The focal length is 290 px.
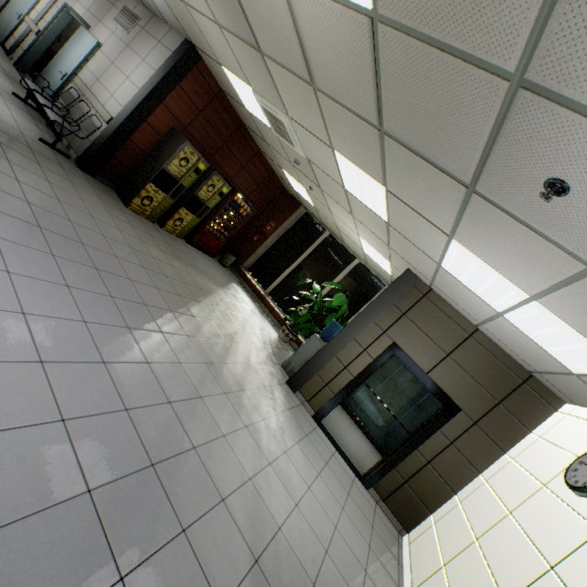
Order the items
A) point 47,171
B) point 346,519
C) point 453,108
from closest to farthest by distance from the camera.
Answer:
point 453,108 < point 346,519 < point 47,171

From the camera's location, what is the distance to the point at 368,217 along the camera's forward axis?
17.1 ft

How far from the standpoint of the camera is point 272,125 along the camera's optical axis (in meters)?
5.30

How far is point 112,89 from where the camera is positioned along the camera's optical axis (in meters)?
6.18

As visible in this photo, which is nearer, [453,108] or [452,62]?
[452,62]

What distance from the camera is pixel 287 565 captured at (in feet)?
8.24

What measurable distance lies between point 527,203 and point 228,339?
4.50m

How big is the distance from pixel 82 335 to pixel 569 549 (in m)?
4.62

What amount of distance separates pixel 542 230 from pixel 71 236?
16.2 ft

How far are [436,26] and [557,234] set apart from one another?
156 centimetres

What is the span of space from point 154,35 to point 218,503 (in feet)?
27.4

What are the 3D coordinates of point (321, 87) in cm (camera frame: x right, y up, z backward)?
(29, 215, -307)

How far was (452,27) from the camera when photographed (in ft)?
5.06

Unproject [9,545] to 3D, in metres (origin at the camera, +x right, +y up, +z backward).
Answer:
(-1.31, -1.16, -1.36)

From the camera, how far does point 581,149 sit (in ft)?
4.90

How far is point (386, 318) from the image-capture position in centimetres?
557

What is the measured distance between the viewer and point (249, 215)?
884 centimetres

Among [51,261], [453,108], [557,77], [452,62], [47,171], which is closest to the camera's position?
[557,77]

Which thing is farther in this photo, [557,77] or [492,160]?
[492,160]

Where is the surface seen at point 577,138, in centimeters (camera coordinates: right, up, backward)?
(142, 78, -147)

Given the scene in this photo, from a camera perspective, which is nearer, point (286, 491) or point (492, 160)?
point (492, 160)

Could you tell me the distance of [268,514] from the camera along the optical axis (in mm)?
2789

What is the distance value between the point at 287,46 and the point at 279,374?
5.12 metres
